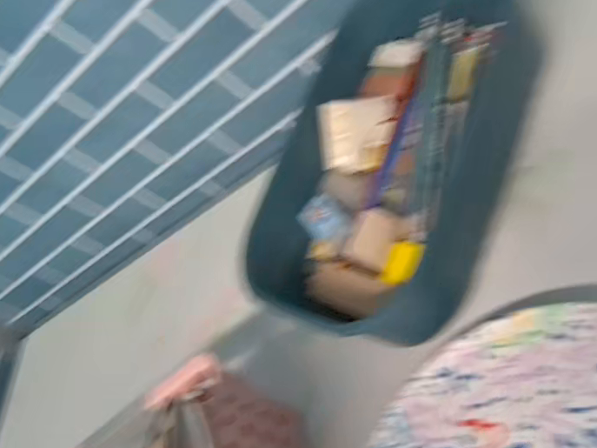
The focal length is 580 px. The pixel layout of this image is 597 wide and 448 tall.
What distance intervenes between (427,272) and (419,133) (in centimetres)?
9.6

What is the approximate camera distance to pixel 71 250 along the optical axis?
0.74 m

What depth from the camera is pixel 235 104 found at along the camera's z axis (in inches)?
22.09

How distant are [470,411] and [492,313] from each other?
0.213 ft

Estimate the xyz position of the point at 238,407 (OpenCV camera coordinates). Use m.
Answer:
(-0.036, 0.106, 0.376)

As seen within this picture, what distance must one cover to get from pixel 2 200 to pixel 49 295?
7.54 inches

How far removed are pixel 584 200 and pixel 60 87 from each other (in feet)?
1.47

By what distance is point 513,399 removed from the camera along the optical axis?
0.900 feet

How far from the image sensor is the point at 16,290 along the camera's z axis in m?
0.80

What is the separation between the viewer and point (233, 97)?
1.814ft

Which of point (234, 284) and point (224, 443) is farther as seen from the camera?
point (234, 284)

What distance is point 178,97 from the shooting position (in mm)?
552

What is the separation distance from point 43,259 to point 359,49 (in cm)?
49.2

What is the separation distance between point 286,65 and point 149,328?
0.28 meters

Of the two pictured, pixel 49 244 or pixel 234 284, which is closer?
pixel 234 284

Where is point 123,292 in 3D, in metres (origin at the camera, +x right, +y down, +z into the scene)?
(-0.197, 0.072, 0.688)

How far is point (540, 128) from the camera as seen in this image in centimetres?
35.9

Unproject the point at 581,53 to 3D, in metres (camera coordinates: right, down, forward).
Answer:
(0.183, -0.102, 0.360)

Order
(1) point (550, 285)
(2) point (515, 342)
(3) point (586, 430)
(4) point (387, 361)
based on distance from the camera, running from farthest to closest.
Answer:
(4) point (387, 361)
(1) point (550, 285)
(2) point (515, 342)
(3) point (586, 430)

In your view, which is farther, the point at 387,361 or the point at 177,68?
the point at 177,68

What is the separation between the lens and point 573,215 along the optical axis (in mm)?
320

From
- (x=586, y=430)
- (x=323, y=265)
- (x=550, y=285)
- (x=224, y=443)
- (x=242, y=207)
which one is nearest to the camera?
(x=586, y=430)

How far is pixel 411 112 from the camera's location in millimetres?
388
